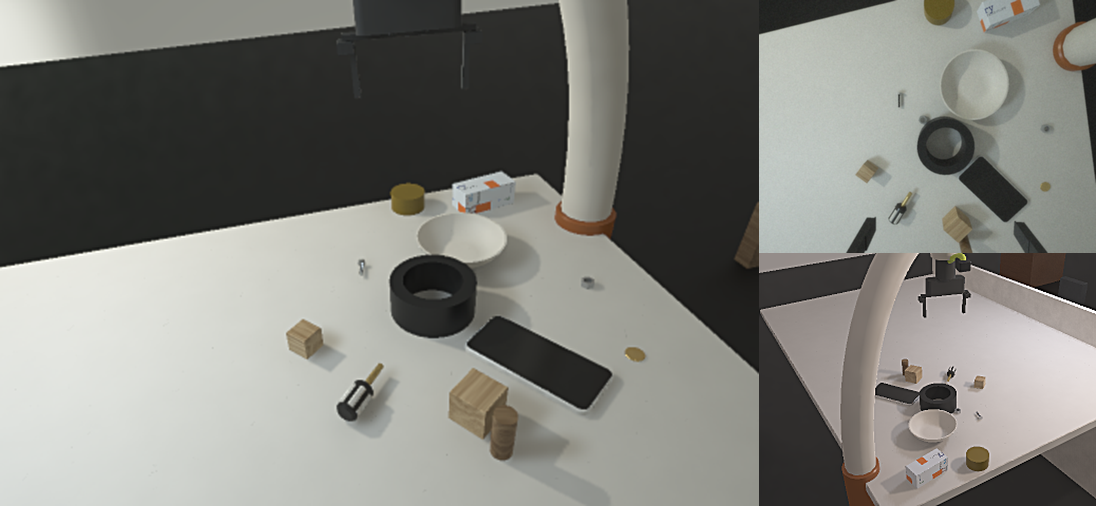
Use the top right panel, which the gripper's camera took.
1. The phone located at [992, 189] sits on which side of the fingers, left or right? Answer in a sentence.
With respect to the fingers, the phone located at [992, 189] is located on the right.
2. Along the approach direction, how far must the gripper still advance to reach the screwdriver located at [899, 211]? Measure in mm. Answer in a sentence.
Depth-wise, along the approach, the screwdriver located at [899, 211] lies in front of the fingers by 266 mm.
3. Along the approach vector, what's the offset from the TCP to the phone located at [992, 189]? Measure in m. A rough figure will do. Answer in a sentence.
Counting only the direction the gripper points, the phone located at [992, 189] is ahead of the jaw tips by 0.29 m.
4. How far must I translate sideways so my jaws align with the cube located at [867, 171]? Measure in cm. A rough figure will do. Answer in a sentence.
The lateral shift required before the jaws line up with the cube located at [867, 171] is 14 cm to the left.
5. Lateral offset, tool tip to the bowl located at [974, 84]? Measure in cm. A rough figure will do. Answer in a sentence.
For the fingers to line up with the bowl located at [974, 84], the hand should shift 7 cm to the right.
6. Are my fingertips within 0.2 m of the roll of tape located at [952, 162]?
No
